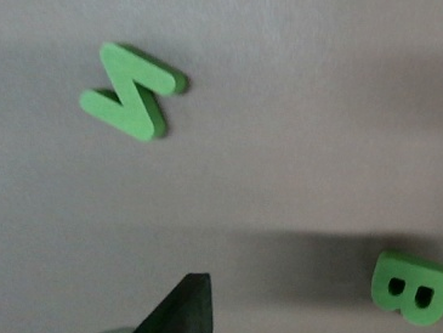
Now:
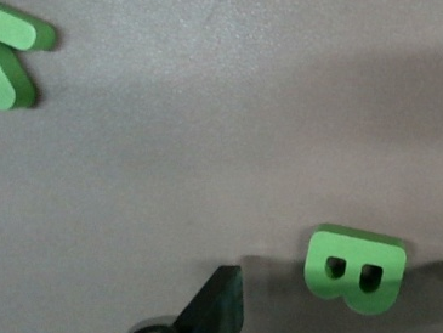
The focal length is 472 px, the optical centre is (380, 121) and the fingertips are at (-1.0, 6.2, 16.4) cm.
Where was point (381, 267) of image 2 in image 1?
[433, 289]
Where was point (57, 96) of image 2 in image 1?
[183, 131]
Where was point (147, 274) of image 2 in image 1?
[239, 278]
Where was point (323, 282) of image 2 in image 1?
[385, 297]
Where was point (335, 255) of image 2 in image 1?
[397, 277]
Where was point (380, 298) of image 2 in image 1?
[430, 313]
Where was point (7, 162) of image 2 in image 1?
[140, 180]
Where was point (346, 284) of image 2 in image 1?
[404, 300]
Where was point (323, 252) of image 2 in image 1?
[387, 274]
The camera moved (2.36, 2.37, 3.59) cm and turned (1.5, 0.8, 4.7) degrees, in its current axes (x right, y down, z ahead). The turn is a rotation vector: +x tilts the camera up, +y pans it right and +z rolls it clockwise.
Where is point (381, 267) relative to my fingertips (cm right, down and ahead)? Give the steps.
Same point in image 1: (433, 289)
Lens distortion: small
With the camera's turn undone = (433, 289) rotated by (-1.5, -0.8, -4.7) degrees = (441, 298)
Parallax in x = 441 - 381 = 60 px
Pixels from centre = 441 - 380 = 61 px
Depth = (focal length * move right - pixels from centre * move ahead) / parallax = (472 * 2.36 - 61 * 3.59) / 60 = (1113.92 - 218.99) / 60 = 894.93 / 60 = 14.9 cm
Right of the camera = (x - centre x) * depth / focal length = (381 - 380) * 14.9 / 472 = 0.0 cm
Down from the camera = (y - centre y) * depth / focal length = (267 - 121) * 14.9 / 472 = 4.6 cm
From the fingertips = (right, down, depth) - fingertips = (0.0, 4.6, 14.9) - (-1.0, 6.2, 16.4) = (1.0, -1.6, -1.5) cm
Between the fingers? maybe
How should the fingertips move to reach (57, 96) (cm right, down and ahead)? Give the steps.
Same point in image 1: (183, 131)
Lens distortion: small
With the camera's turn undone = (183, 131) rotated by (-1.5, -0.8, -4.7) degrees = (177, 160)
Parallax in x = 177 - 57 = 120 px
Pixels from centre = 177 - 380 = -203 px
Depth = (focal length * move right - pixels from centre * move ahead) / parallax = (472 * 2.36 - (-203) * 3.59) / 120 = (1113.92 - (-728.77)) / 120 = 1842.69 / 120 = 15.4 cm
Right of the camera = (x - centre x) * depth / focal length = (57 - 380) * 15.4 / 472 = -10.5 cm
Down from the camera = (y - centre y) * depth / focal length = (96 - 121) * 15.4 / 472 = -0.8 cm
From the fingertips = (right, down, depth) - fingertips = (-10.5, -0.8, 15.4) - (-1.0, 6.2, 16.4) = (-9.5, -7.0, -1.0) cm
Between the fingers? no
